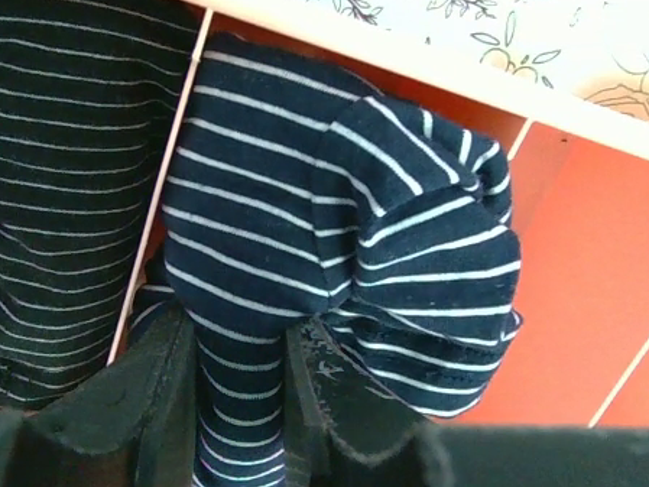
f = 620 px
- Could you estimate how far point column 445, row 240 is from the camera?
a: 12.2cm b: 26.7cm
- a
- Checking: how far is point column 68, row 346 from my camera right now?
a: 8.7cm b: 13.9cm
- b
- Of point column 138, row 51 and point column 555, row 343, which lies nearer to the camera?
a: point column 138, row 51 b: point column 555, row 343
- a
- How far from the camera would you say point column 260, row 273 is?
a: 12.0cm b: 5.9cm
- a
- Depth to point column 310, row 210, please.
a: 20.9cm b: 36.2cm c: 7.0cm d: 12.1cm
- d
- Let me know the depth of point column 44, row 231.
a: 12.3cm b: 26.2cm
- a
